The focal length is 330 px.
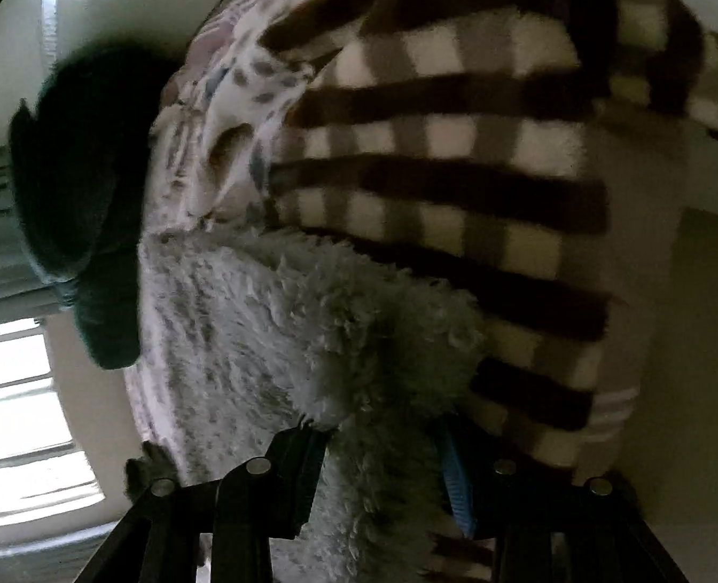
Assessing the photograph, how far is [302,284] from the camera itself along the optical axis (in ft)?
0.31

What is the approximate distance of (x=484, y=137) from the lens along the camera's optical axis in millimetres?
71

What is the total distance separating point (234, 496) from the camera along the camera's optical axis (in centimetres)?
6.1

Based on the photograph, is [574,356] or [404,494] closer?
[574,356]

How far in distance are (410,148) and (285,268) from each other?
52 millimetres

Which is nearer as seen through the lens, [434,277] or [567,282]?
[567,282]

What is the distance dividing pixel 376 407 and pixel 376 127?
0.08 metres

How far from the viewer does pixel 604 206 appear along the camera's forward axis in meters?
0.05

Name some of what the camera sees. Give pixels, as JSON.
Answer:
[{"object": "dark green cloth", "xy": [78, 196]}]

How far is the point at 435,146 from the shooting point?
8.1 centimetres

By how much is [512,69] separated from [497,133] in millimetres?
20

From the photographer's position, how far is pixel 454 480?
0.07m

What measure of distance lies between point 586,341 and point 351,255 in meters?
0.07

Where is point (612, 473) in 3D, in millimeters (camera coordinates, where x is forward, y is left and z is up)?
(56, -65, -46)

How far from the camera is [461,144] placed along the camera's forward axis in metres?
0.08

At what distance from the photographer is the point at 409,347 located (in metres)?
0.09

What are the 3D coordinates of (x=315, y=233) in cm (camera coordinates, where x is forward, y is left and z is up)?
(11.7, 1.6, 2.1)
